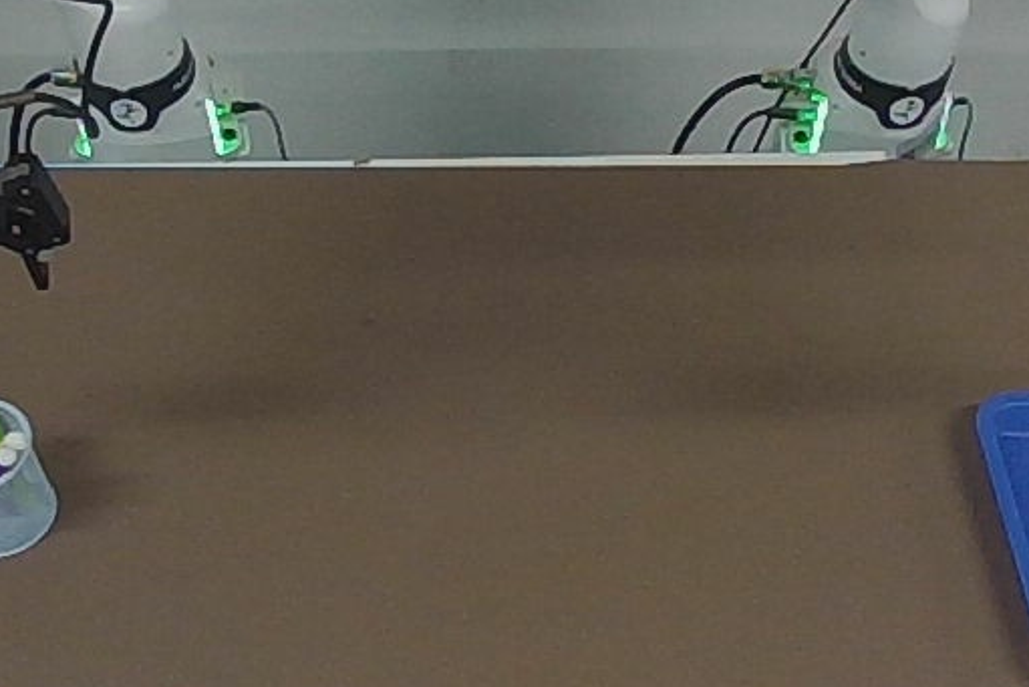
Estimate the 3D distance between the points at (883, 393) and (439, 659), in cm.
45.9
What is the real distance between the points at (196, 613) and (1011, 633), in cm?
63.0
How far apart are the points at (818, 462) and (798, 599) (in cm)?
13.2
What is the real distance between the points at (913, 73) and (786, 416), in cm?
44.2
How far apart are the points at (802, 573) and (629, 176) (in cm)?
46.0
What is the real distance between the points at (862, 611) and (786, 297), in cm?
32.3
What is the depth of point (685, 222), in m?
1.208
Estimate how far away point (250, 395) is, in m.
1.077
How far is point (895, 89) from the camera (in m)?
1.299
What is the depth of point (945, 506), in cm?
102.2
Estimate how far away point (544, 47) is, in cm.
190.8
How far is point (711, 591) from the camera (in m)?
0.977
